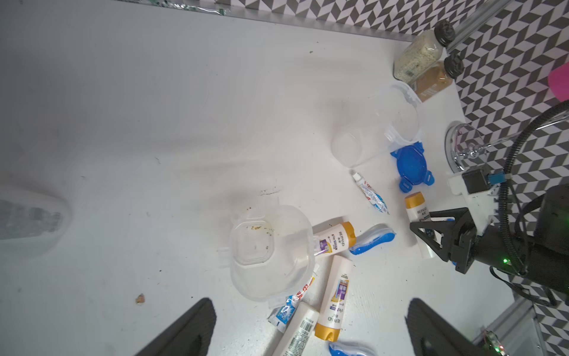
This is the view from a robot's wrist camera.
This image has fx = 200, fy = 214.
Side offset from my fingertips to the gold cap at (413, 200) (cm)? Leave out the unit. Count left as positive.
Answer: -21.7
